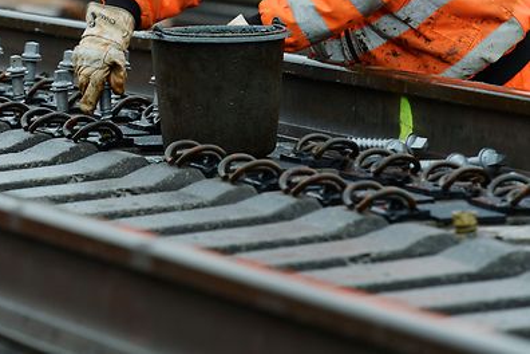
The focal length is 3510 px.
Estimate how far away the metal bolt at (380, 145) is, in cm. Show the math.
Edges: (350, 140), (404, 142)
True size ≈ 15.0 cm
Size in pixels = sqrt((404 - 350)^2 + (142 - 140)^2) = 54 px
Depth = focal length * true size / size in pixels = 3510 * 15.0 / 54 = 975.0 cm
